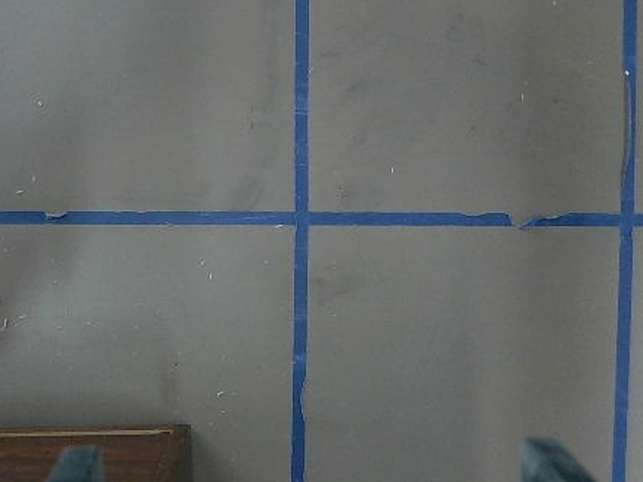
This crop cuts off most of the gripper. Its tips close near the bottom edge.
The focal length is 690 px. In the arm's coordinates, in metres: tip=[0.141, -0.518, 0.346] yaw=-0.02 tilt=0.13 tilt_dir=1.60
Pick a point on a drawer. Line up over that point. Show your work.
Drawer: at (2, 467)
Going straight down, the gripper lands at: (280, 304)
Error right in the image ~ -0.191 m
Error up in the image ~ -0.101 m
Image right, in the arm's axes = (cos(yaw), sin(yaw)) = (cos(-0.02), sin(-0.02)) = (1.000, -0.020)
Image up, in the arm's axes = (-sin(yaw), cos(yaw)) = (0.020, 1.000)
Move = error right * image right + error up * image up = -0.191 * (1.000, -0.020) + (-0.101) * (0.020, 1.000) = (-0.193, -0.097) m
New position = tip + move = (0.141, -0.518) + (-0.193, -0.097) = (-0.052, -0.615) m
Distance to move = sqrt((-0.193)**2 + (-0.097)**2) = 0.216 m
Lined up to begin with (within 0.02 m)? 0.216 >= 0.02, so no
